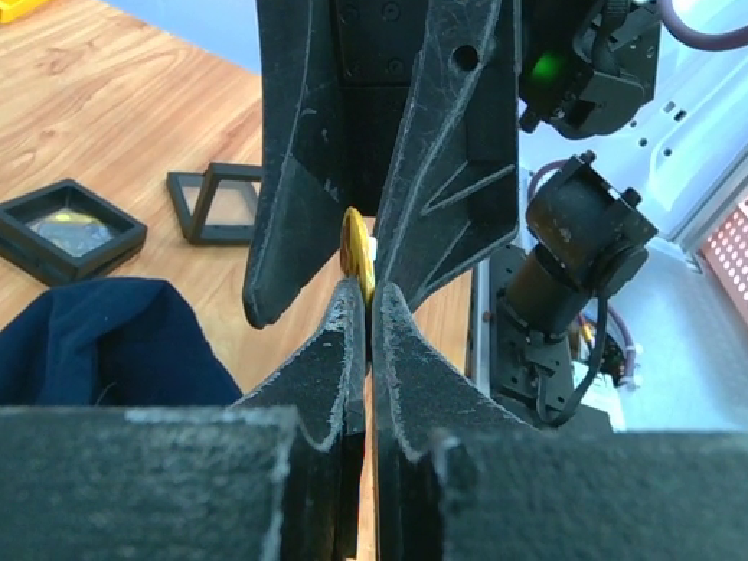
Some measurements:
Depth to the black square box at pixel (58, 230), please. Use a full sentence. The camera depth at the black square box at pixel (58, 230) is 39.4 cm.
Depth to the garment at pixel (104, 345), please. Use a full sentence. The camera depth at the garment at pixel (104, 345) is 25.0 cm.
Can I get the width of the black square box at pixel (58, 230)? Use a full sentence. The span of the black square box at pixel (58, 230) from edge to edge is 7.5 cm.
What's the length of the vector from the black square box at pixel (58, 230) to the garment at pixel (104, 345)? Use a full sentence. The straight-line distance between the black square box at pixel (58, 230) and the garment at pixel (104, 345) is 17.7 cm.
